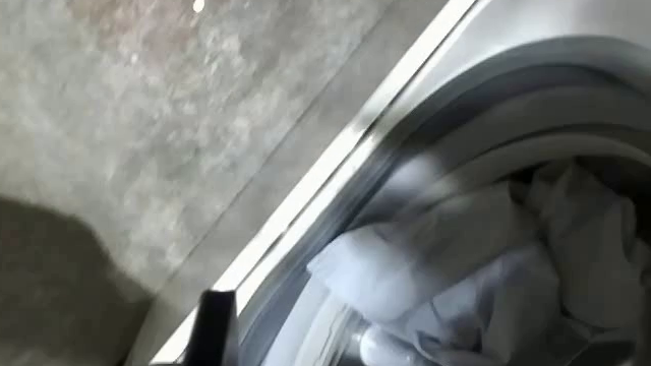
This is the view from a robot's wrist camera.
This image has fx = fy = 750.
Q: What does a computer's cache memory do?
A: It keeps frequently used data close at hand so the processor can get it faster.
Q: In terms of distance to the camera, which is greater: the spot at (472, 159) or the spot at (616, 72)?
A: the spot at (472, 159)
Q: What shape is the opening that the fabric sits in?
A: Round
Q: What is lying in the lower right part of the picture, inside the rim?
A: It is a bundle of pale cloth.
Q: Could you estimate how far the floor at (132, 60) is from the camera?
A: 42.3 inches
Q: quick check: the spot at (438, 192) or the spot at (394, 6) closer to cam?
A: the spot at (438, 192)
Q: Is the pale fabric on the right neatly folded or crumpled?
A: The fabric is crumpled in a loose heap.
